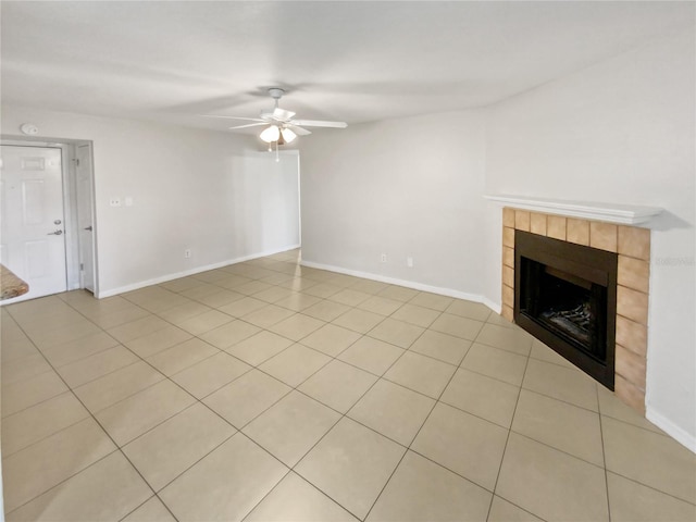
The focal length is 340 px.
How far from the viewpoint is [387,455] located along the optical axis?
6.21 feet

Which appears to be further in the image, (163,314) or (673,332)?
(163,314)

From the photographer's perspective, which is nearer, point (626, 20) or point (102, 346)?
point (626, 20)

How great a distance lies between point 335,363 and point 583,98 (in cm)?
280

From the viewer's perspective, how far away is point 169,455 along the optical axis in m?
1.90

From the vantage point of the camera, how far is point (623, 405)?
228 cm

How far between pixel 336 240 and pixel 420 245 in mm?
1511

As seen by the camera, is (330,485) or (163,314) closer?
(330,485)

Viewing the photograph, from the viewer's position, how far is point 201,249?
18.5 ft

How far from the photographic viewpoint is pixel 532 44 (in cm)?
211

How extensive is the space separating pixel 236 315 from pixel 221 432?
1.91 meters

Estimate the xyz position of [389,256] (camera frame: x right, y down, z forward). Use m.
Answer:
(0.61, -0.07, 4.96)

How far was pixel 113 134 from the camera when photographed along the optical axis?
4328 mm

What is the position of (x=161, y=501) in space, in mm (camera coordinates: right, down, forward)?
(-889, 1148, 1617)

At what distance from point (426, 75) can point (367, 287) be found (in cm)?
288

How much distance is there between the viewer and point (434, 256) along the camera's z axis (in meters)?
4.50

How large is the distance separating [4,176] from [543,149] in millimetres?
5866

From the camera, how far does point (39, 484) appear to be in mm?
1708

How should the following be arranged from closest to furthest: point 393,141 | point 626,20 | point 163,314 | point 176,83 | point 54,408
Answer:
point 626,20 < point 54,408 < point 176,83 < point 163,314 < point 393,141

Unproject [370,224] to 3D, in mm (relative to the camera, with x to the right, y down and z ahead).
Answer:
(334, -546, 5086)

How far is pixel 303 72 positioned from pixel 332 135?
2716mm

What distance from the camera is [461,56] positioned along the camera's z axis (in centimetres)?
228

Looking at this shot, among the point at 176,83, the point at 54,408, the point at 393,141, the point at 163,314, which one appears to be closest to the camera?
the point at 54,408
